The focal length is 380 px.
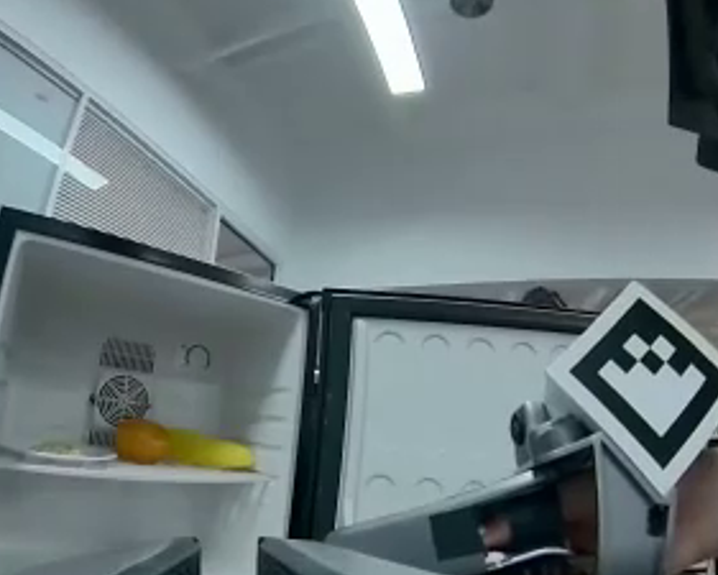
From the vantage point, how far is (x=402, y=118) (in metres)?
3.30

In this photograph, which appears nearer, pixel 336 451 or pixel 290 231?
pixel 336 451

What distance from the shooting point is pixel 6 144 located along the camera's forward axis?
101.4 centimetres

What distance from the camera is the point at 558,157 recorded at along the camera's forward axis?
9.729ft

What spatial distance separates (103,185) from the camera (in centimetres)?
148.6

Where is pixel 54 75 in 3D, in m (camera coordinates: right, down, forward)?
(-1.198, -0.983, 1.226)

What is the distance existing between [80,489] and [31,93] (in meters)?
1.61

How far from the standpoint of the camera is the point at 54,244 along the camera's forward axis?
0.31 meters

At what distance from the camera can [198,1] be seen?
2119mm

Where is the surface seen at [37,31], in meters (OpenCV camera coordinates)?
(-1.253, -1.194, 1.149)

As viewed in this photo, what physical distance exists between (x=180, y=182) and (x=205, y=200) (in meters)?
0.24

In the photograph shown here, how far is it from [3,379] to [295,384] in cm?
37.9

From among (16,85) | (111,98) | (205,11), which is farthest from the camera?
(205,11)

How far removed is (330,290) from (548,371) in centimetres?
37.9

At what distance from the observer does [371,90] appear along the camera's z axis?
3027 mm

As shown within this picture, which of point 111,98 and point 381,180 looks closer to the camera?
point 111,98

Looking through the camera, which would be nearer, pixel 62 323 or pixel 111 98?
pixel 62 323

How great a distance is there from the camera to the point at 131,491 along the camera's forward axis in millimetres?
457

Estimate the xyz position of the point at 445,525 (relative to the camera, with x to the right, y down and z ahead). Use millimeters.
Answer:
(37, 86, 134)

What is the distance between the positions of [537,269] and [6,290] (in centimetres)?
293.6

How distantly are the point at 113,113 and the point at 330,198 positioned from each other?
6.633ft

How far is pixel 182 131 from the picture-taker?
81.72 inches

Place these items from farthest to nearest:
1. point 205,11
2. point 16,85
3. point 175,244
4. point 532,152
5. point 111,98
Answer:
point 532,152 → point 205,11 → point 175,244 → point 111,98 → point 16,85
